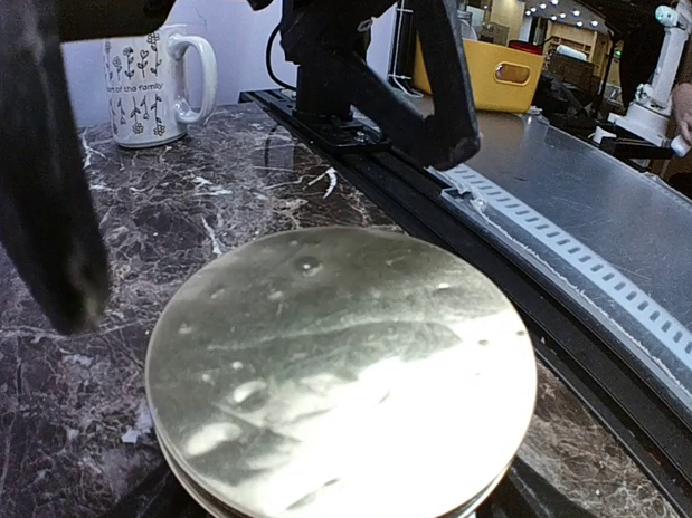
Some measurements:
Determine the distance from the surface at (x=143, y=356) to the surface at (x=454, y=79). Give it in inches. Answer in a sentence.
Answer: A string stretched from the surface at (x=143, y=356) to the surface at (x=454, y=79) would measure 6.0 in.
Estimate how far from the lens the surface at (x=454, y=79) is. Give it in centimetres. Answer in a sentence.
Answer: Looking through the camera, the surface at (x=454, y=79) is about 9.0 cm away.
